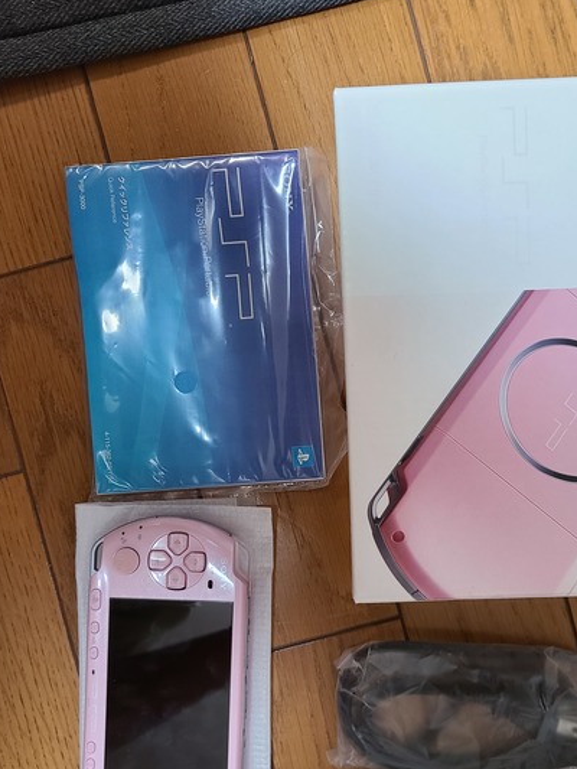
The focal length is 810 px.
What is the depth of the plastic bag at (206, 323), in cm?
36.8
